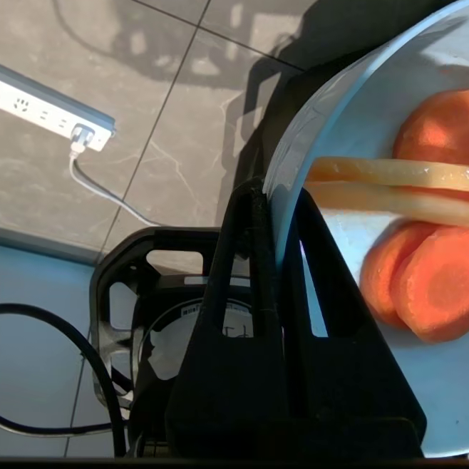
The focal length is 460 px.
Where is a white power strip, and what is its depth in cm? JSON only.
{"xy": [6, 90], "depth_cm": 73.3}
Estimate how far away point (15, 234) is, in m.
1.07
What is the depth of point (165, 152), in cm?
86.0
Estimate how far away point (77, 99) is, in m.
0.77
